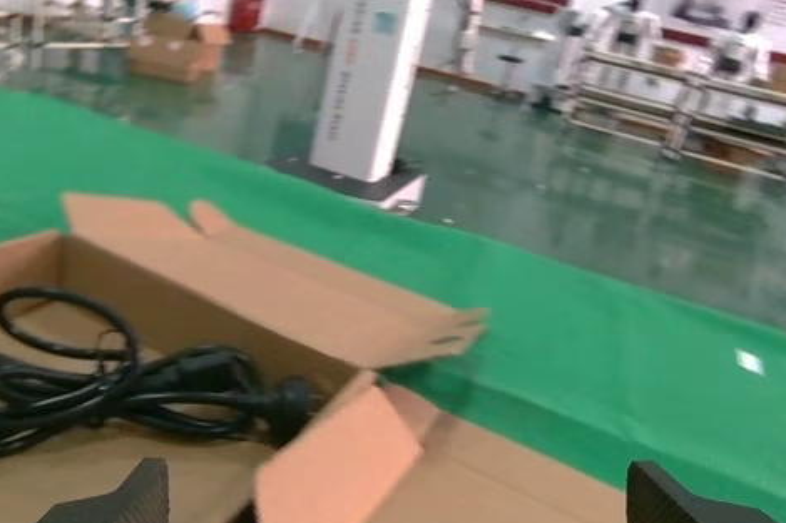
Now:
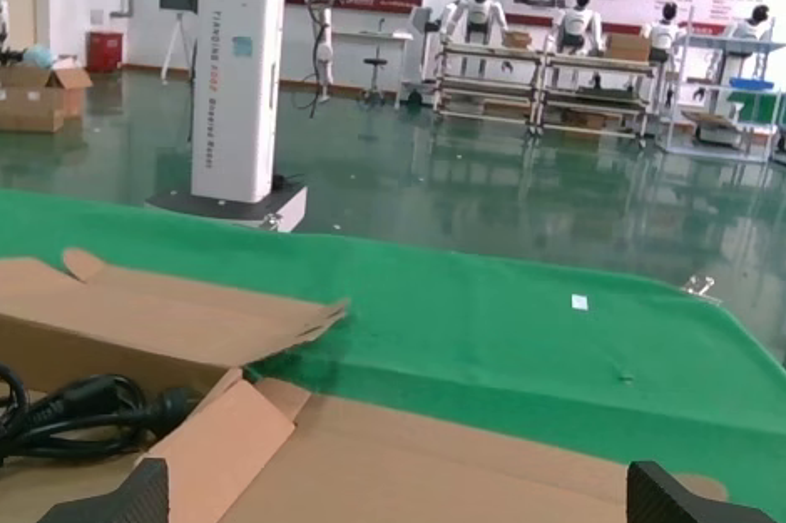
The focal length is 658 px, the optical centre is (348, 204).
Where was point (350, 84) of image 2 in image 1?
[480, 78]
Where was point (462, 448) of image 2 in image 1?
[616, 519]
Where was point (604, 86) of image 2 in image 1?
[759, 119]
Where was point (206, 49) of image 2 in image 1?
[347, 21]
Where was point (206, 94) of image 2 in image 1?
[339, 66]
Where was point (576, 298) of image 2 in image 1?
[741, 355]
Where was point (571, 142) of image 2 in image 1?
[708, 174]
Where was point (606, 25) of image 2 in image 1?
[772, 54]
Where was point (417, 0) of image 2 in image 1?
[565, 1]
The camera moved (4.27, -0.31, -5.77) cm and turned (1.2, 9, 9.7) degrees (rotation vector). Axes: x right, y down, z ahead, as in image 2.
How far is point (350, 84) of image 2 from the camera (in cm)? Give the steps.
Match in image 1: (480, 78)
Lens distortion: small
Corrected for the turn = (480, 78) rotated by (-1.2, -9, -9.7) degrees = (354, 83)
Parallax in x = 354 - 350 = 4 px, too small to triangulate
Depth ≈ 681.8 cm
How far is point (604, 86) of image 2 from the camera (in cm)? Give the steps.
Match in image 1: (759, 119)
Lens distortion: small
Corrected for the turn = (759, 119) rotated by (-1.2, -9, -9.7) degrees = (610, 85)
Parallax in x = 610 - 604 = 6 px, too small to triangulate
Depth ≈ 601.3 cm
